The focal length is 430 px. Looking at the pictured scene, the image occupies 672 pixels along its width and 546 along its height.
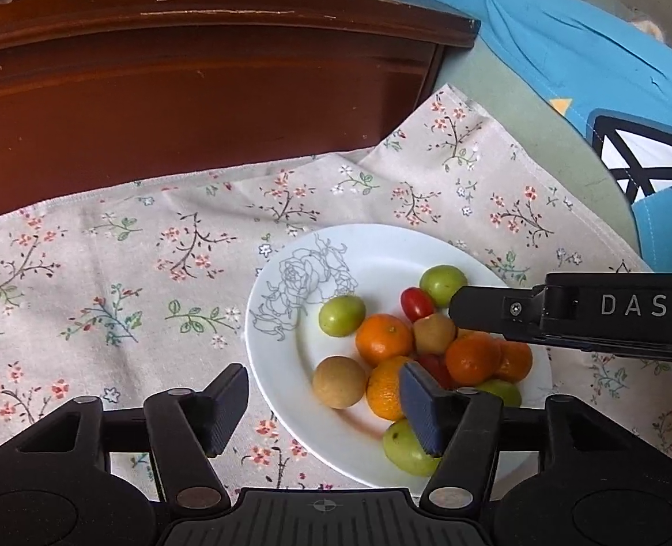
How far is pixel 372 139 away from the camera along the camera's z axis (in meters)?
0.398

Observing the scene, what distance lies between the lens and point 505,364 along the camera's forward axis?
9.62 inches

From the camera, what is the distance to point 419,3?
30.4cm

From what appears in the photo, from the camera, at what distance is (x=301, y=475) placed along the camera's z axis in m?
0.201

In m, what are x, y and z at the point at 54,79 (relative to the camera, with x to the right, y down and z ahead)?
(-0.176, -0.121, 0.208)

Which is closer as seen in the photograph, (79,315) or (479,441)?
(479,441)

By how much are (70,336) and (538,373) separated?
0.299m

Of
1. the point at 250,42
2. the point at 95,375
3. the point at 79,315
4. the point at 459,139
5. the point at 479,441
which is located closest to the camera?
the point at 479,441

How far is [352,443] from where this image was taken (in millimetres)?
208

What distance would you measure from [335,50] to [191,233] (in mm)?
178

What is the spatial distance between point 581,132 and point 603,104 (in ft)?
0.095

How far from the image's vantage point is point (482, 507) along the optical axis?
0.198ft

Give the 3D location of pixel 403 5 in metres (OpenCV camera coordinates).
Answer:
(0.053, -0.205, 0.283)

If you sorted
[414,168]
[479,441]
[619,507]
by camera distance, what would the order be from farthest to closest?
[414,168], [479,441], [619,507]

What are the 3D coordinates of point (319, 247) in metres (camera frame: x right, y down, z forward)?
(-0.011, -0.018, 0.302)

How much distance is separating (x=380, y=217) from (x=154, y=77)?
0.212 m

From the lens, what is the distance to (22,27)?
0.534ft

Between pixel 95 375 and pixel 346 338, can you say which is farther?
pixel 346 338

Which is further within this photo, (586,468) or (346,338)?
(346,338)

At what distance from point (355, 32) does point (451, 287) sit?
0.207m

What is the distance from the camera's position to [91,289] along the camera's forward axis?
242mm

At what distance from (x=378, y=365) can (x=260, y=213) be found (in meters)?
0.156

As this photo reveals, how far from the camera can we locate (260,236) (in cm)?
29.9
